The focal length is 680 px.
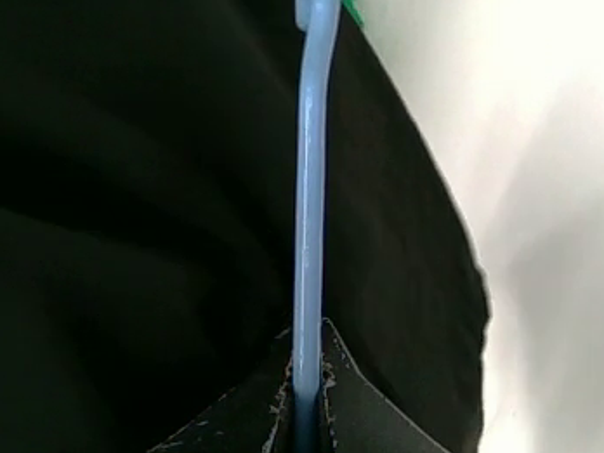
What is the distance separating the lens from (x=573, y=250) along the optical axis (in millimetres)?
443

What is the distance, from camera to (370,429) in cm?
8.8

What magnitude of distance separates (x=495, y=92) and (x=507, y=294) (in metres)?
0.152

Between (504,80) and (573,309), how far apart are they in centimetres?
17.7

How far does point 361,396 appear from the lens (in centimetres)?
10.1

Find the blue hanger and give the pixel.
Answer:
[313, 164]

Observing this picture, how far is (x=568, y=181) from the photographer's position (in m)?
0.458

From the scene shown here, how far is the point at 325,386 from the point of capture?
0.345 feet

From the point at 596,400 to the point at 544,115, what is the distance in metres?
0.198

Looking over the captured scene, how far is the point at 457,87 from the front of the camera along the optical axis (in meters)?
0.518

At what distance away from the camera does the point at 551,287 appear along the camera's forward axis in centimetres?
44.3

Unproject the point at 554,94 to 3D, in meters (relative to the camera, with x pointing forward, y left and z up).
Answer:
(0.479, -0.180, 0.094)

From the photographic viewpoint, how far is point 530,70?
0.493m

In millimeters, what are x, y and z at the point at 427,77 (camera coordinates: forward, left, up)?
(533, -99, 117)

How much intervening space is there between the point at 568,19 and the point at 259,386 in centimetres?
46.7
